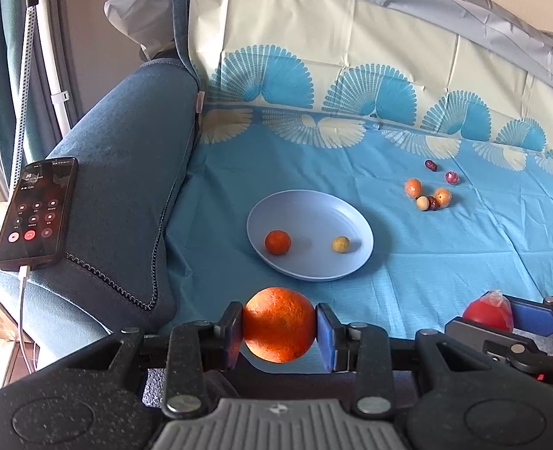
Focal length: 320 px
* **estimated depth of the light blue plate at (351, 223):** 0.527 metres
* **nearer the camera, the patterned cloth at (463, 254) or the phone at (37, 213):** the phone
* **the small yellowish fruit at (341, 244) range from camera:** 0.480 metres
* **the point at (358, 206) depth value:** 0.589 metres
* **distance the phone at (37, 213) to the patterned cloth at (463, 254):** 0.631 metres
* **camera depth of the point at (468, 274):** 0.473 metres
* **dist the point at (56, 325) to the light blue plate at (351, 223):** 0.450 metres
